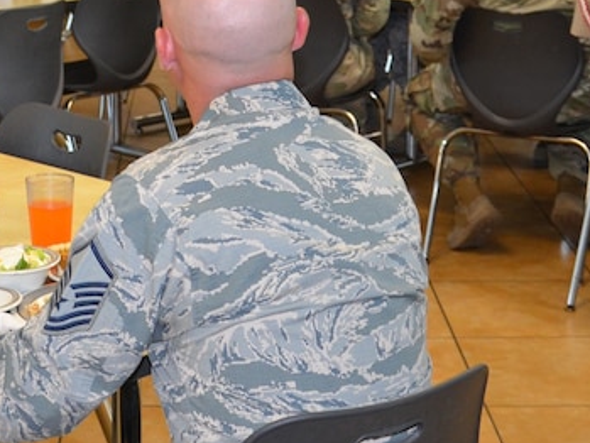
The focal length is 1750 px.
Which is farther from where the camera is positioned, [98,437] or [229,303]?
[98,437]

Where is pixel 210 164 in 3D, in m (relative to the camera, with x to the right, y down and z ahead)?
(-0.09, -0.06, 1.87)

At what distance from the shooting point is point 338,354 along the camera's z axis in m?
1.87

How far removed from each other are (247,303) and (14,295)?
60 centimetres

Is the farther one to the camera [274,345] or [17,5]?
[17,5]

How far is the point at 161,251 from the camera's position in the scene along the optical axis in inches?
72.5

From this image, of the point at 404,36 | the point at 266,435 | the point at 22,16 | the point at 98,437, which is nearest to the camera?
the point at 266,435

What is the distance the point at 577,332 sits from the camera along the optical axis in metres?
4.51

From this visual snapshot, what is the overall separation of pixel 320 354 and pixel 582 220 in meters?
3.28

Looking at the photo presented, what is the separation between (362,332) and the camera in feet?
6.17

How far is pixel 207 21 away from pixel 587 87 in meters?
3.04

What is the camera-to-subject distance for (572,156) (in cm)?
527

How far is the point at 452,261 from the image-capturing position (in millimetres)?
5110

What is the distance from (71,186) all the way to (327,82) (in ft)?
8.74

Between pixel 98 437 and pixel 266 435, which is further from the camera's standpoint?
pixel 98 437

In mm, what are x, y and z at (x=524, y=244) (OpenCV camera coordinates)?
(674, 65, 5288)

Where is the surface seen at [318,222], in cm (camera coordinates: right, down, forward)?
(2, 0, 187)

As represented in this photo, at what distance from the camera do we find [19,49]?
4718 millimetres

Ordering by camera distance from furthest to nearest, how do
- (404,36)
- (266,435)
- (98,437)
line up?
1. (404,36)
2. (98,437)
3. (266,435)

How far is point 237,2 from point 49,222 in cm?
76

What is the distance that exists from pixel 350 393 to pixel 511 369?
94.4 inches

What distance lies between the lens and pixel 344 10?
5.24 m

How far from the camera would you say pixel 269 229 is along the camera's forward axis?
72.8 inches
